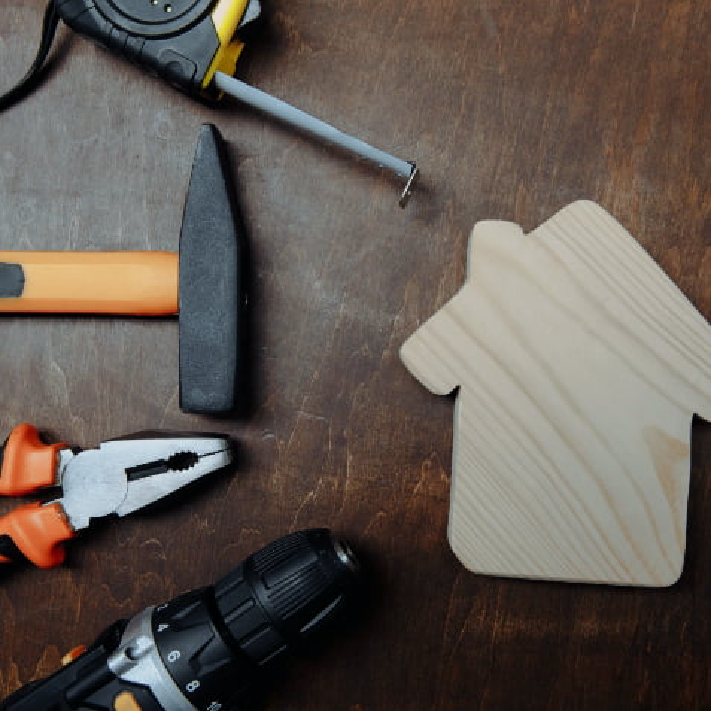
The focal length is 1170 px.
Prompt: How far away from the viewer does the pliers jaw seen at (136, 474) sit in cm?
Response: About 43.6 centimeters

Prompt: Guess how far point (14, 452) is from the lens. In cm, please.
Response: About 43.5 centimeters

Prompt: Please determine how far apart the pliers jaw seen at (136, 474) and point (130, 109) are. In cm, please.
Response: About 14.3 centimeters

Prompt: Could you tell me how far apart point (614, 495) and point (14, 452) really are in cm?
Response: About 22.7 centimeters

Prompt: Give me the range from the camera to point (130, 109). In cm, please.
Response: About 45.9 centimeters

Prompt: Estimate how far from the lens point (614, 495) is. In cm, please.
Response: About 44.8 centimeters

